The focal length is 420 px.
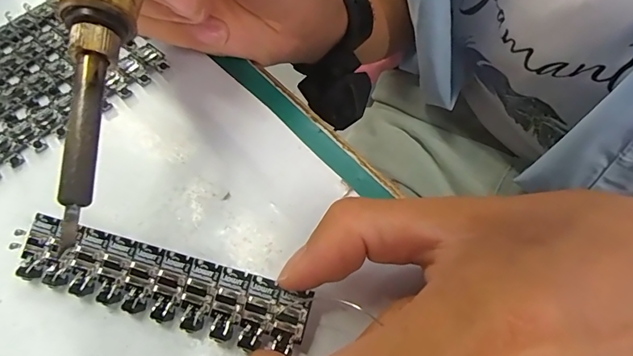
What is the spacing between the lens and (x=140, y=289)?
0.481 feet

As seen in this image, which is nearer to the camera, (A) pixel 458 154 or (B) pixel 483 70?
(B) pixel 483 70

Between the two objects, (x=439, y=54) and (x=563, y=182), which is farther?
(x=439, y=54)

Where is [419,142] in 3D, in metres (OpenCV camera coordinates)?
(0.100, -0.034, 0.403)

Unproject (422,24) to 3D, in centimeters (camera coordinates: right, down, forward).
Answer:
(7.2, -10.3, 28.2)

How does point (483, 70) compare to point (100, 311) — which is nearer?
point (100, 311)

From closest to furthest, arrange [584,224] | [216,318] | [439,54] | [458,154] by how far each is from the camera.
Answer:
[584,224] < [216,318] < [439,54] < [458,154]

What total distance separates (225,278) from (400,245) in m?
0.061

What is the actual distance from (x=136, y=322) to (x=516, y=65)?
0.250 meters

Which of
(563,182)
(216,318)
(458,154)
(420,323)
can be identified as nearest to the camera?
(420,323)

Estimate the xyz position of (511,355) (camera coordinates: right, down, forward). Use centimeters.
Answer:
(3.7, 3.3, 7.7)

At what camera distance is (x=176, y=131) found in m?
0.187

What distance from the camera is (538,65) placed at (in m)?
0.244

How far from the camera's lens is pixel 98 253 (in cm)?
15.2

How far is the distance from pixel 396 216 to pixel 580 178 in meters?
0.183

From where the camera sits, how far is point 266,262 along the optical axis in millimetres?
157

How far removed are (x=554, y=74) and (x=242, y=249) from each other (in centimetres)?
21.1

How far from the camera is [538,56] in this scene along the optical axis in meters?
0.239

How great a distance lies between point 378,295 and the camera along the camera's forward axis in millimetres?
147

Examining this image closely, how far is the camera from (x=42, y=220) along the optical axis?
15.8 centimetres

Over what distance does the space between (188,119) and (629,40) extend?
0.727ft

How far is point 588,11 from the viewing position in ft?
0.653

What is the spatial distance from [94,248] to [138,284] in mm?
22
